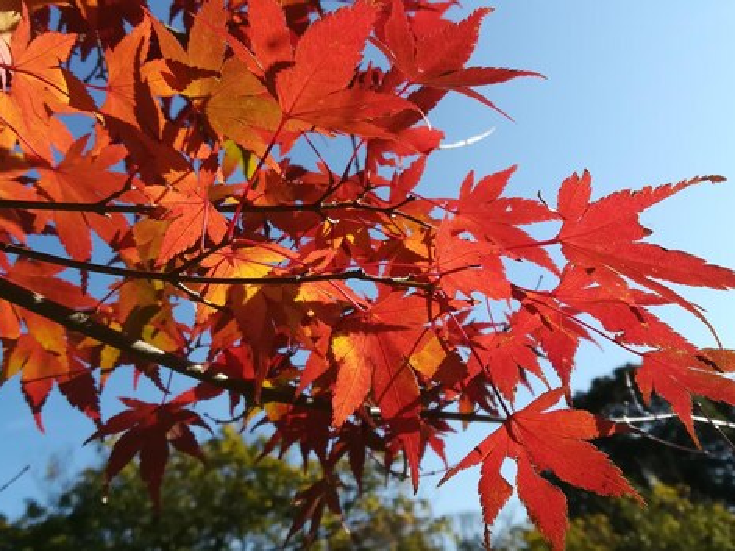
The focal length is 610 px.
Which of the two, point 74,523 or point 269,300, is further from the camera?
point 74,523

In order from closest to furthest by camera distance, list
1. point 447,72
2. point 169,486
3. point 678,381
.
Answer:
point 447,72 < point 678,381 < point 169,486

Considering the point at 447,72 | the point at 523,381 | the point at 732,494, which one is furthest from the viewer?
the point at 732,494

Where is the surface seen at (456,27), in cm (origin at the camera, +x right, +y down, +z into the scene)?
(8, -23, 57)

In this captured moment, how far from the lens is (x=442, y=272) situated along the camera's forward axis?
64cm

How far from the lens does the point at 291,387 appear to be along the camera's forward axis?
0.96m

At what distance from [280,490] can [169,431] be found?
36.6 ft

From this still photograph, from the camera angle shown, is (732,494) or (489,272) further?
(732,494)

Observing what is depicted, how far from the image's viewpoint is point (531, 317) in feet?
2.54

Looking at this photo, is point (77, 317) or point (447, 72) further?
point (77, 317)

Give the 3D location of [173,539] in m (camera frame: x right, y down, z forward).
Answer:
(-3.77, 5.15, 11.95)

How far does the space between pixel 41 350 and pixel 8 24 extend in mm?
624

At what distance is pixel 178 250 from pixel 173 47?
202 millimetres

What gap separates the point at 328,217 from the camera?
76 cm

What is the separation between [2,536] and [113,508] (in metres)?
1.92

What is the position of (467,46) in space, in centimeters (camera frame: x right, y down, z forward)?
(10, -22, 58)

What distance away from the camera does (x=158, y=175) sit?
72 centimetres

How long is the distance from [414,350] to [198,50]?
385 mm

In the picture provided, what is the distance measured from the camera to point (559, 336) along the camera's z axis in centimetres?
76

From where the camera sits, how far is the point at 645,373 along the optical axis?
0.73 meters

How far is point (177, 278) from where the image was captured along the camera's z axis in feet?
1.86

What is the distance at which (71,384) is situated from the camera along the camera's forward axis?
3.54ft

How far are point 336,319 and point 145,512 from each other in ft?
40.3
